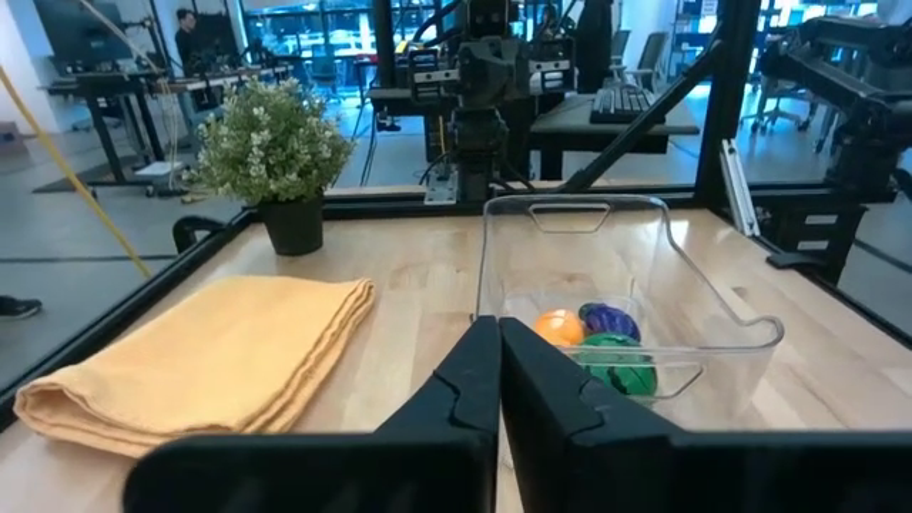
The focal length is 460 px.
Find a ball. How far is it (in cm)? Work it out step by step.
Position in the image: (606, 319)
Endpoints: (580, 316), (636, 324)
Size in the image = sqrt((636 - 580)^2 + (324 - 316)^2) = 57 px
Actual size ≈ 4.6 cm
Depth = focal length * actual size / size in the image = 460 * 4.6 / 57 = 37.1 cm
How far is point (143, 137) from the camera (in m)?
3.651
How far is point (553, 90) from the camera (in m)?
0.526
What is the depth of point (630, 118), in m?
0.966
